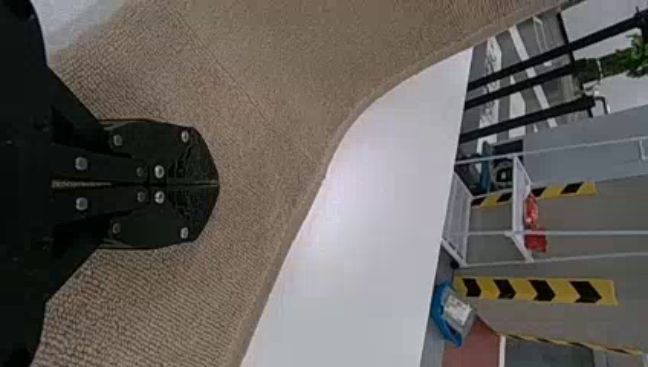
Between point column 280, row 285 and point column 521, row 176, the one more in the foreground is point column 280, row 285.
In terms of distance to the camera, between point column 633, row 340 and point column 396, row 282 the larger belongs to point column 633, row 340.
From the camera's viewpoint, the closer of point column 269, row 334 and point column 590, row 346 is point column 269, row 334.
Point column 616, row 254 has a depth from the camera of 1.56 metres.
Point column 633, row 340 and point column 616, row 254 sit about 0.68 metres from each other.
Between point column 521, row 176 and point column 280, row 285, the distance is 2.08 metres.
